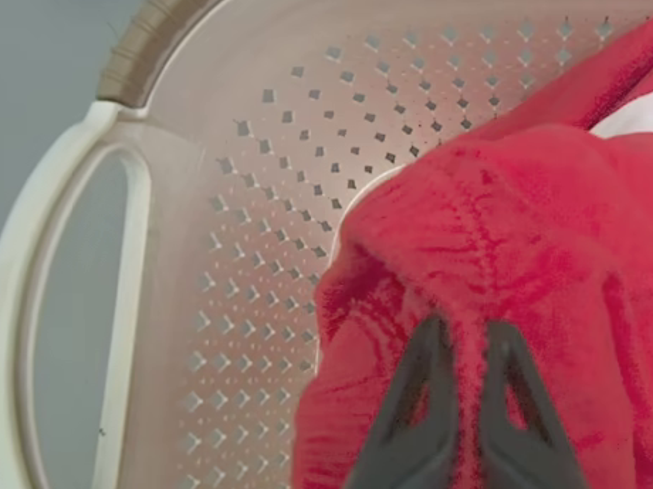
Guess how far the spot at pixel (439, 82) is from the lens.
Roughly 22.3 centimeters

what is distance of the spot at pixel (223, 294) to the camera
Roughly 22.2 centimeters

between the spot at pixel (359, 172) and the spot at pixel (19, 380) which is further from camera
The spot at pixel (359, 172)

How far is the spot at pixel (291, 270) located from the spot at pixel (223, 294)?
Roughly 3.4 centimeters

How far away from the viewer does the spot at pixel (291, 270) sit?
Roughly 25.0 centimeters

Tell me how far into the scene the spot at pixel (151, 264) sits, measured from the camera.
Roughly 19.3 centimeters

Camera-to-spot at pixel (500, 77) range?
Roughly 21.6 centimeters

